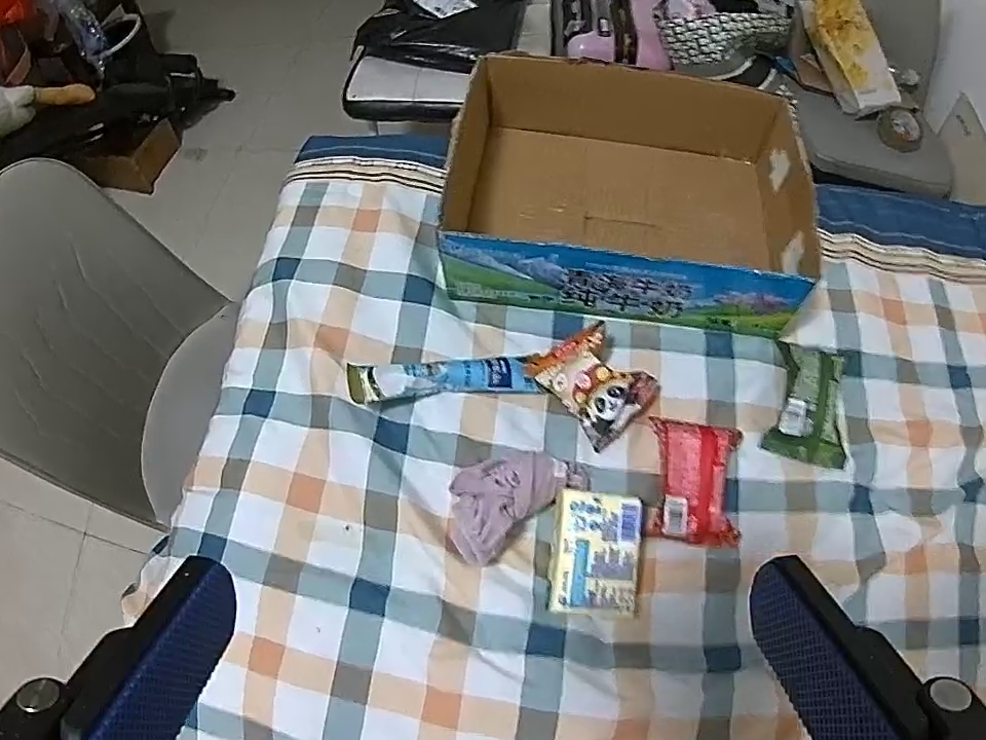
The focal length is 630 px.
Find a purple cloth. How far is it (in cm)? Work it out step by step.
Pixel: (501, 503)
Opposite edges: (448, 545), (539, 452)
Span in the image = √((539 - 448)² + (545 - 452)²) = 130 px
Real span ≈ 10.8 cm
Distance = focal length · real span / span in the image = 630 · 10.8 / 130 = 52.3 cm
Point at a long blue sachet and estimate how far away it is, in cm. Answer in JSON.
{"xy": [434, 379], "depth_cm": 55.4}
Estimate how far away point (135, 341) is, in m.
0.873
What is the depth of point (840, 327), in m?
0.595
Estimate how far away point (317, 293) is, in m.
0.615
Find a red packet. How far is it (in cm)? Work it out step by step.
Pixel: (693, 483)
Opposite edges: (690, 543), (695, 423)
Span in the image = √((695 - 690)² + (543 - 423)²) = 120 px
Real span ≈ 10.2 cm
Distance = focal length · real span / span in the image = 630 · 10.2 / 120 = 53.5 cm
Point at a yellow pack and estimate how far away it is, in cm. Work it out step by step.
Pixel: (596, 552)
Opposite edges: (591, 611), (600, 493)
Span in the image = √((600 - 591)² + (611 - 493)²) = 118 px
Real span ≈ 9.2 cm
Distance = focal length · real span / span in the image = 630 · 9.2 / 118 = 49.1 cm
